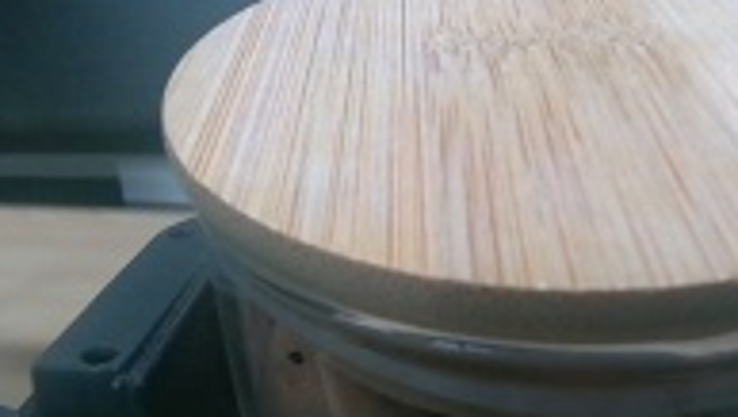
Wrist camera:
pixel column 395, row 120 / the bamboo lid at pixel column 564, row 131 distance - 13 mm
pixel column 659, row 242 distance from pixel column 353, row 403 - 25 mm
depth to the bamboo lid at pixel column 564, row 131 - 64 mm
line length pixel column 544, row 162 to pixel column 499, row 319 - 15 mm
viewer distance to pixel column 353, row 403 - 62 mm
